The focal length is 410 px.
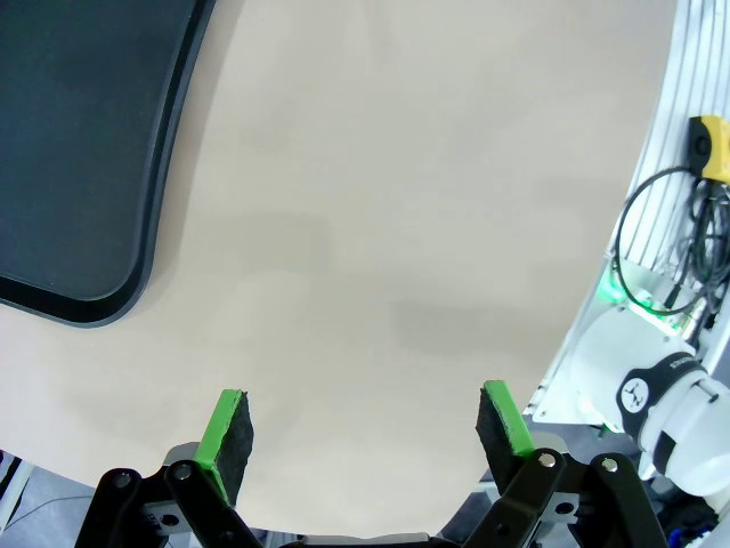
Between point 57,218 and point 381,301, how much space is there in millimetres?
219

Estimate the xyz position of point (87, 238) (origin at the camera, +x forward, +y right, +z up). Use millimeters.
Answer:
(217, -172, 27)

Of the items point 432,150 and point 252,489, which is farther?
point 252,489

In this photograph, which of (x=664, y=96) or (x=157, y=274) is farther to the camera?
(x=664, y=96)

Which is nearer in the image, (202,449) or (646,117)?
(202,449)

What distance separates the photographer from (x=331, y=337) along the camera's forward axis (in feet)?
0.884

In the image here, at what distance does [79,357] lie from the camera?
247 mm

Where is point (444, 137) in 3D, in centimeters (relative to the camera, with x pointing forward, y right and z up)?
(23.2, 4.8, 8.5)

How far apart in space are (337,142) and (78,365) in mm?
242

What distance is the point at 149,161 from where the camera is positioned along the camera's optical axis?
20.8 cm

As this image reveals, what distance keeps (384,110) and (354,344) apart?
15.0cm

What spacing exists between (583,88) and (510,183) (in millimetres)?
88

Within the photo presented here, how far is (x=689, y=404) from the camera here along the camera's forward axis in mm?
302

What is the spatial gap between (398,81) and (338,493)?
1.059 feet

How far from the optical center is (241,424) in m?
0.124

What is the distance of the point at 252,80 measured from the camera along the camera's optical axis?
204 millimetres

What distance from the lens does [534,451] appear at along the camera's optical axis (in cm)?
9.4

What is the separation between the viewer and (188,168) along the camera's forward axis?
0.216m

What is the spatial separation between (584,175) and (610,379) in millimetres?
277

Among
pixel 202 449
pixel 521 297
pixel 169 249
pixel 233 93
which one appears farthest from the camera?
pixel 521 297

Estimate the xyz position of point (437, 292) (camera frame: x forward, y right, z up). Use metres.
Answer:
(0.269, 0.048, -0.007)

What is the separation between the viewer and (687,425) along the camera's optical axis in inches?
11.57

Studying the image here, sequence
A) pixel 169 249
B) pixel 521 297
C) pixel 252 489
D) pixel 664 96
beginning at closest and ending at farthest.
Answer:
pixel 169 249 < pixel 521 297 < pixel 252 489 < pixel 664 96
